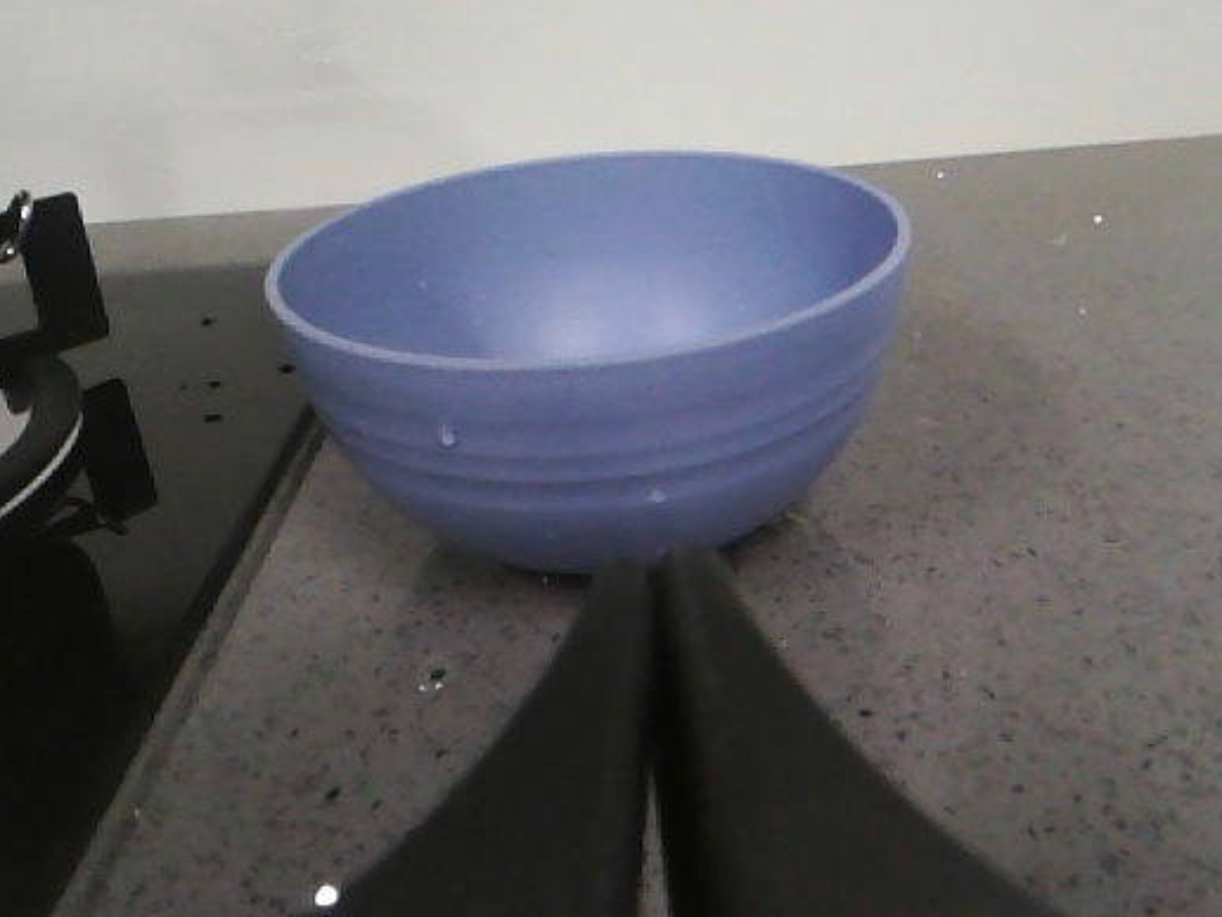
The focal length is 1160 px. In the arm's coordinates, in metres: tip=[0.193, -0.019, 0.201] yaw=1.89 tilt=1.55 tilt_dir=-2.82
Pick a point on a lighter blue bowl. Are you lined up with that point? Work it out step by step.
Lighter blue bowl: at (500, 325)
Spot straight below the gripper: below the image
Gap right in the image ≈ -0.050 m
Gap up in the image ≈ 0.216 m
Image right, in the arm's axes = (cos(yaw), sin(yaw)) = (cos(1.89), sin(1.89)) = (-0.314, 0.949)
Image up, in the arm's axes = (-sin(yaw), cos(yaw)) = (-0.949, -0.314)
Move = gap right × image right + gap up × image up = -0.050 × (-0.314, 0.949) + 0.216 × (-0.949, -0.314) = (-0.189, -0.115) m
Goal = tip + move = (0.193, -0.019) + (-0.189, -0.115) = (0.004, -0.134) m
Distance to move = √((-0.189)² + (-0.115)²) = 0.221 m
Lined up (within 0.02 m)? 0.221 ≥ 0.02, so no
